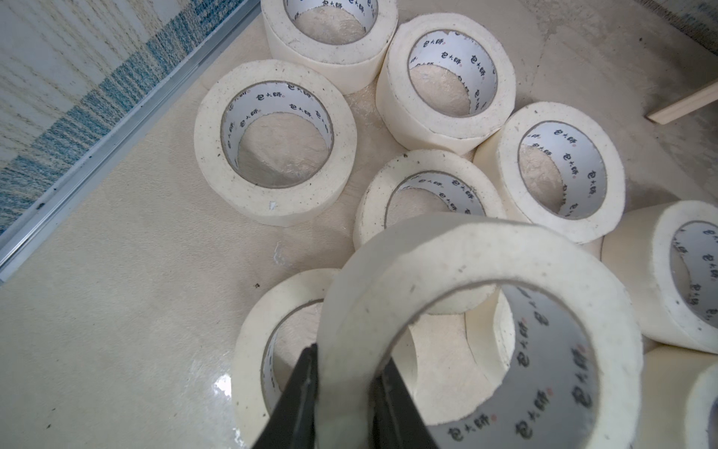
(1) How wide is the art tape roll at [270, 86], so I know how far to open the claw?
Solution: 0.118 m
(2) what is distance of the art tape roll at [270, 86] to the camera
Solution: 0.194 m
